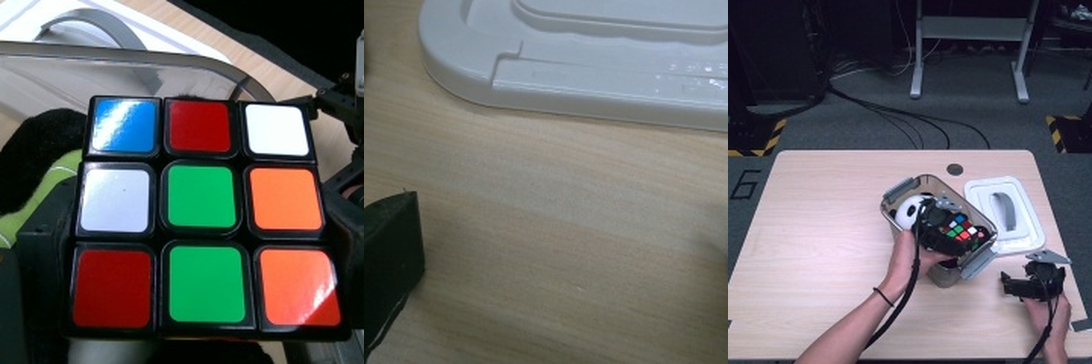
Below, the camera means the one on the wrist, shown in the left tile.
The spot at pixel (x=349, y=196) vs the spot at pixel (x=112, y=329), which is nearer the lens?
the spot at pixel (x=112, y=329)
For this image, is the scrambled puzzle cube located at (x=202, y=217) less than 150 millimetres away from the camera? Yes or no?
yes
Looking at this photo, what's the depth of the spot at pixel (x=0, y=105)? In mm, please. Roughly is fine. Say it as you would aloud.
two hundred sixty-three millimetres
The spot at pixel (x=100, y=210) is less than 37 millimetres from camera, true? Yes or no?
no
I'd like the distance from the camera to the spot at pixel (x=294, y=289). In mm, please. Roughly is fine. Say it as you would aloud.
seventy-six millimetres
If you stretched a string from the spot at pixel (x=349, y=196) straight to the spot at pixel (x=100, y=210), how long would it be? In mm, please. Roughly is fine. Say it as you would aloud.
one hundred eighty-eight millimetres
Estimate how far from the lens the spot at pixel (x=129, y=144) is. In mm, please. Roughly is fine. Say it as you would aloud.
eighty-nine millimetres
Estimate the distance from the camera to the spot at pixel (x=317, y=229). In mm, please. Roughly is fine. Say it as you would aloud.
eighty-two millimetres
